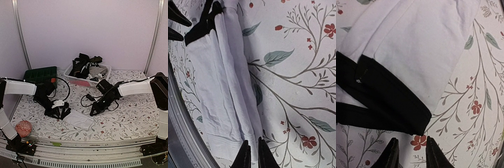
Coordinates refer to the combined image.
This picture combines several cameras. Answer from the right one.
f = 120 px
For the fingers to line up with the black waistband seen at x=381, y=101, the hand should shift 26 mm left.
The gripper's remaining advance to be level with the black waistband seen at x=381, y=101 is 17 mm.
